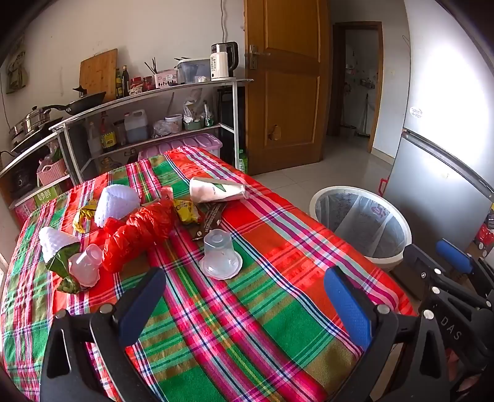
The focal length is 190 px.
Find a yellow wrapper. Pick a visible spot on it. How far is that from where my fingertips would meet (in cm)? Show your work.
Where the fingertips would meet: at (244, 262), depth ~ 13.1 cm
Yellow wrapper: at (187, 212), depth ~ 23.9 cm
Ahead = object depth - fingertip depth = 23.9 - 13.1 = 10.8 cm
Right of the fingertips ~ -7.3 cm
Down from the fingertips ~ -3.5 cm
Total distance = sqrt(ahead**2 + right**2 + down**2) = sqrt(10.8**2 + (-7.3)**2 + (-3.5)**2) = 13.5 cm
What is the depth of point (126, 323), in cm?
5.7
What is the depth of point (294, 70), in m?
1.055
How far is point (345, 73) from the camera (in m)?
2.165
